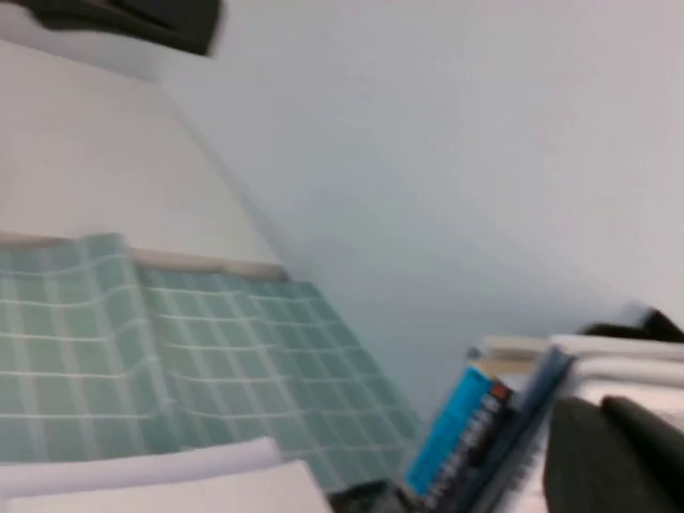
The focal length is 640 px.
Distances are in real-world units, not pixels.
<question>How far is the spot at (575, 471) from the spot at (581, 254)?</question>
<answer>49.7 cm.</answer>
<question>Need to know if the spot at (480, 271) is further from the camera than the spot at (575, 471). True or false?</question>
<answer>True.</answer>
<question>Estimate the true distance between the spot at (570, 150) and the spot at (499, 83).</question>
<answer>9.7 cm.</answer>
